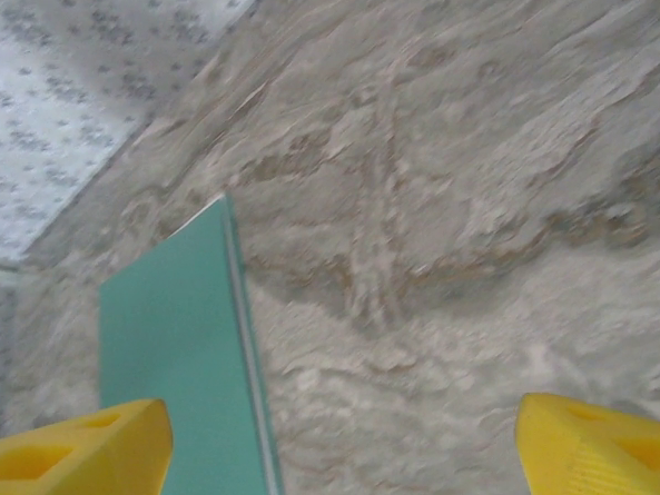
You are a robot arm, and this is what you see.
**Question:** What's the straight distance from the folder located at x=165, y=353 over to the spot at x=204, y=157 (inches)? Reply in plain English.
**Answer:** The distance of the folder located at x=165, y=353 from the spot at x=204, y=157 is about 8.7 in.

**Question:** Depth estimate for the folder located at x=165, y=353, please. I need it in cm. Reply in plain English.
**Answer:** The depth of the folder located at x=165, y=353 is 46.1 cm.

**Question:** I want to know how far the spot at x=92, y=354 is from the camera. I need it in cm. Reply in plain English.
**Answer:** The spot at x=92, y=354 lies at roughly 56.9 cm from the camera.

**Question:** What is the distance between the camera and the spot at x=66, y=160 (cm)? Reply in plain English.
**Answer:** The camera sees the spot at x=66, y=160 at a depth of 66.7 cm.

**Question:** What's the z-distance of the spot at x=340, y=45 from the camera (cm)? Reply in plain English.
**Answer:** Seen from the camera, the spot at x=340, y=45 lies at a depth of 39.8 cm.

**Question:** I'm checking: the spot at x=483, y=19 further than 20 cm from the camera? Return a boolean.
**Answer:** true

